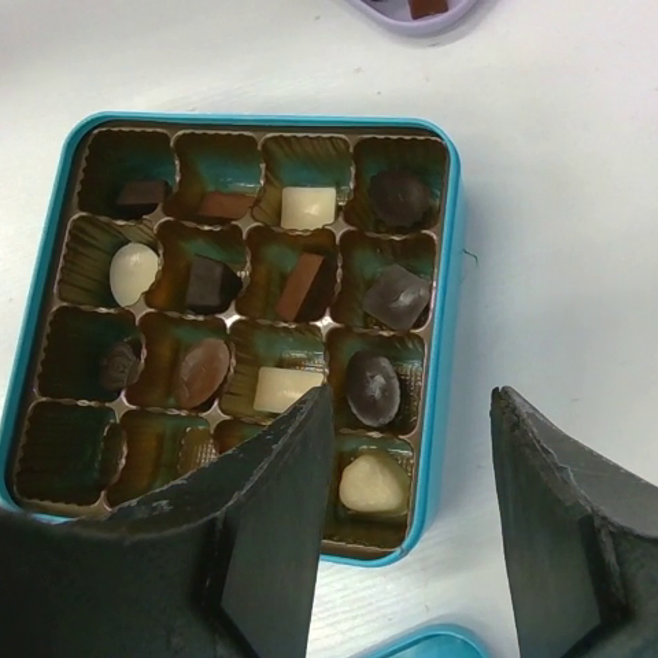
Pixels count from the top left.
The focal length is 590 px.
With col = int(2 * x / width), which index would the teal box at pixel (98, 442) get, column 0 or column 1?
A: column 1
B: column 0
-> B
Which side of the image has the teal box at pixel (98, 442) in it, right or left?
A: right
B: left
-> B
